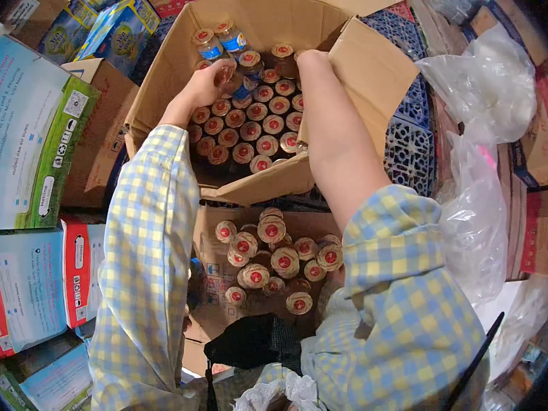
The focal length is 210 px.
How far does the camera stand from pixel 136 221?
0.172m

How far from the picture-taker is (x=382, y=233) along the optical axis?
11.5 centimetres

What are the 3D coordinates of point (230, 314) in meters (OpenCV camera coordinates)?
(-0.112, 0.289, 0.497)

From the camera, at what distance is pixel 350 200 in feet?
0.472

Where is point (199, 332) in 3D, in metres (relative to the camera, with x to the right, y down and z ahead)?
(-0.210, 0.369, 0.502)

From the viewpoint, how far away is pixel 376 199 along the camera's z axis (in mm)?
122

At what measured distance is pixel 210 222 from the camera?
50.9cm

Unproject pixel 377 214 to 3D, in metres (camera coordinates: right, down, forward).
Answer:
(0.065, 0.006, 0.120)

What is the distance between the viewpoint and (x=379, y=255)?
0.111m

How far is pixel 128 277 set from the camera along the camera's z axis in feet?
0.469

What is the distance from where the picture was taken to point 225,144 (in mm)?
446

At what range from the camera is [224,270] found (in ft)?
1.661
